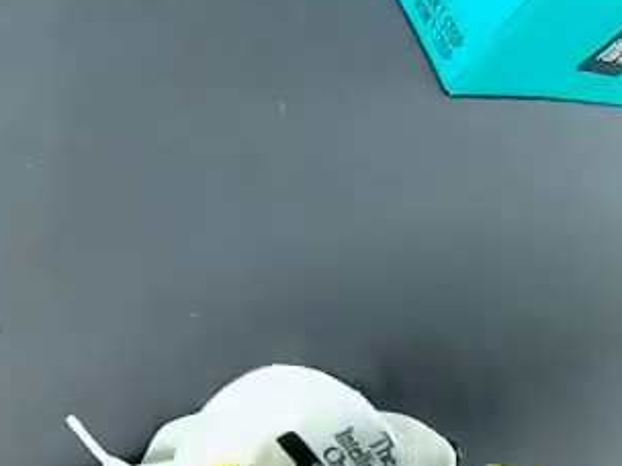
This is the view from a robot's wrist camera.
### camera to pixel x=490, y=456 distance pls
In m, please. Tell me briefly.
I'd estimate 0.182 meters.

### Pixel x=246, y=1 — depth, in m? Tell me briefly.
Looks like 0.238 meters.

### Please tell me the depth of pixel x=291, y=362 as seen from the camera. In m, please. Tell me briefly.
Pixel x=291, y=362 sits about 0.180 meters away.

